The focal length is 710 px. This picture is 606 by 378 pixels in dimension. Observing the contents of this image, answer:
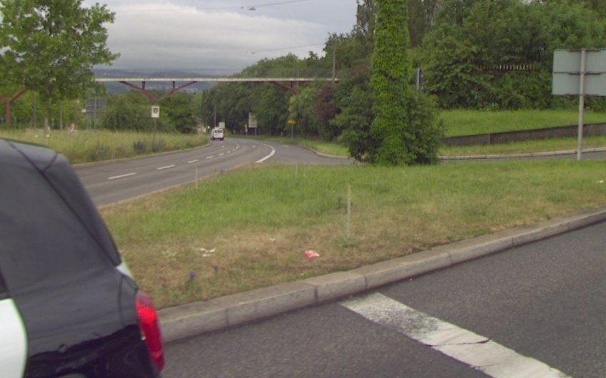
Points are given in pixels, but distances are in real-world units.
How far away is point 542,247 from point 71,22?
31.3m

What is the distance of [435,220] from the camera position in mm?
9536

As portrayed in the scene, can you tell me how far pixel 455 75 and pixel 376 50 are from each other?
2244 centimetres

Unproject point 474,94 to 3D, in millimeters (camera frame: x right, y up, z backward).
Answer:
(10611, 5702, -44900)

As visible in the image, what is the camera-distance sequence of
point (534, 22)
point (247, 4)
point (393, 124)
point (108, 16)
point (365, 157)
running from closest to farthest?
point (393, 124) < point (365, 157) < point (108, 16) < point (534, 22) < point (247, 4)

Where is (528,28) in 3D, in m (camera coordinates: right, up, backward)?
(13.70, 9.51, -43.92)

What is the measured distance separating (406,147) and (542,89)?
76.2 ft

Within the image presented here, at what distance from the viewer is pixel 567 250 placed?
8.40 metres

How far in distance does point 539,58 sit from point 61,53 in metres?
28.5

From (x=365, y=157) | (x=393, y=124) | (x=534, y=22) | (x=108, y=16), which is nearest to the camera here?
(x=393, y=124)

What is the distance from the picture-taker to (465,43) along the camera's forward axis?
44061mm

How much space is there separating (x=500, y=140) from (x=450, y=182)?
2283 cm

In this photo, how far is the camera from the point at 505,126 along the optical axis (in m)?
36.6

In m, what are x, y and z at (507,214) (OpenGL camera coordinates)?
(2.77, -0.32, -10.05)

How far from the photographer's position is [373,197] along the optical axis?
12.7m

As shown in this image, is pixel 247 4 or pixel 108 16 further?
pixel 247 4

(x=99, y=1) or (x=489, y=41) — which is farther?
(x=489, y=41)

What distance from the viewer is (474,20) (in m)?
46.9

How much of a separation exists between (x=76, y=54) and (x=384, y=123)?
64.2ft

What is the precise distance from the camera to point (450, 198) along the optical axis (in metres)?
11.9

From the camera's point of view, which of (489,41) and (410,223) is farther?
(489,41)

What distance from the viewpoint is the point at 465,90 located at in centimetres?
4435

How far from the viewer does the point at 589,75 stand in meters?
24.3
